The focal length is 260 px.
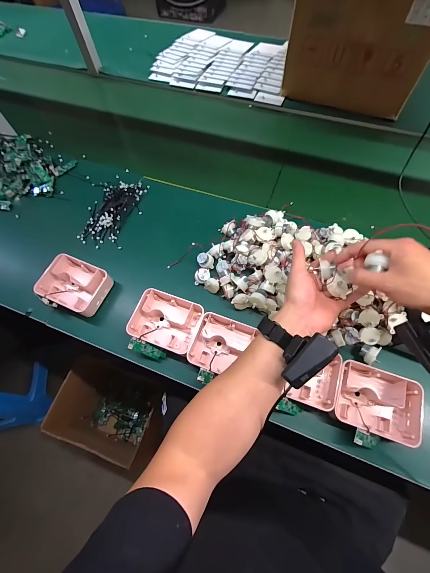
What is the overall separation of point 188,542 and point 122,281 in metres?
0.458

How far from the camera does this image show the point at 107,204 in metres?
0.637

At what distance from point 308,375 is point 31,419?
1.243 meters

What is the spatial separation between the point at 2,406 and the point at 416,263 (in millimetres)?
1284

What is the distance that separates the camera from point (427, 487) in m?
0.395

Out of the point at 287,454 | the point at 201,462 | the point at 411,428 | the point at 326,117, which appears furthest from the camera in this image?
the point at 326,117

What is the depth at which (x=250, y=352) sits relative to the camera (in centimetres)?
35.9

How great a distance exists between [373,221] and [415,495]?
104.3cm

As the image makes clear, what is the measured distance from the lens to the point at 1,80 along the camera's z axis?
0.918m

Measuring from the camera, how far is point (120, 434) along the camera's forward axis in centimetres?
103.9

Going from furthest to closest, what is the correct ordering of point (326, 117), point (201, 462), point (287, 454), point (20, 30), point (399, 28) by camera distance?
point (20, 30) → point (326, 117) → point (399, 28) → point (287, 454) → point (201, 462)

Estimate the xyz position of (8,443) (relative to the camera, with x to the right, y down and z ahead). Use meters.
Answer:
(-0.851, 0.648, 1.068)

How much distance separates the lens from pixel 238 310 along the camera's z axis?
52.6cm

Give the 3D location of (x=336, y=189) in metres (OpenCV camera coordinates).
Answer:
(0.314, -0.249, 0.667)

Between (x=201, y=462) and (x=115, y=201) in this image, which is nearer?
(x=201, y=462)

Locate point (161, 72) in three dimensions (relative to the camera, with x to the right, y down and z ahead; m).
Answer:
(-0.182, -0.728, 0.878)

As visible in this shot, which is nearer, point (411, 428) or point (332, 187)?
point (411, 428)

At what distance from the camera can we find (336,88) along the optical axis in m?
0.734

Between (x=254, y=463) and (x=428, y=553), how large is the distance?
957mm

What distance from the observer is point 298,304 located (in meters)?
0.355

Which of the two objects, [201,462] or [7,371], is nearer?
[201,462]

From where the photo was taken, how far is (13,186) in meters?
0.673

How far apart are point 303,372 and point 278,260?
0.929ft
